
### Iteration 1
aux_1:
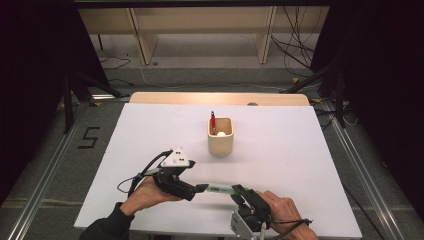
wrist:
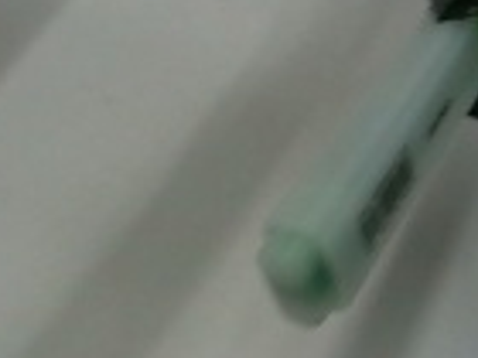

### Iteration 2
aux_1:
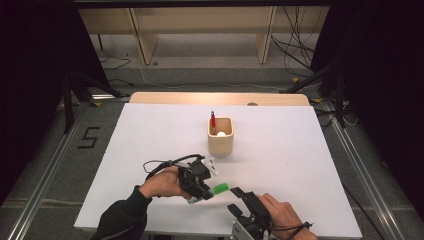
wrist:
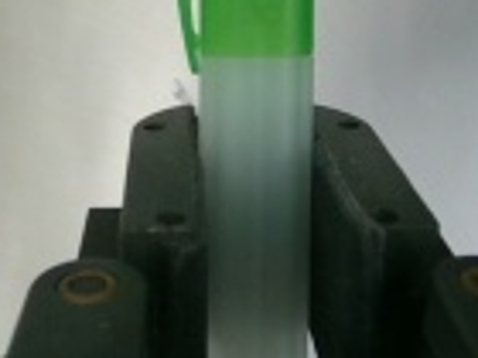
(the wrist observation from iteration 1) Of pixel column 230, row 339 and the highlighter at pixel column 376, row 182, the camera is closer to the highlighter at pixel column 376, row 182.
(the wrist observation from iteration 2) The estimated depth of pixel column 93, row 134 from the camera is 156 mm.
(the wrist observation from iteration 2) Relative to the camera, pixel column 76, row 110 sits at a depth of 155 mm.
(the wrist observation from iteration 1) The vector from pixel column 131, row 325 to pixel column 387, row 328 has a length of 75 mm.
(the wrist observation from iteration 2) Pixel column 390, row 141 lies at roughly 174 mm from the camera.
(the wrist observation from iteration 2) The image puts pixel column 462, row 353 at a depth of 65 mm.
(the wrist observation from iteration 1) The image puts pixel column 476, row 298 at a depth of 235 mm.
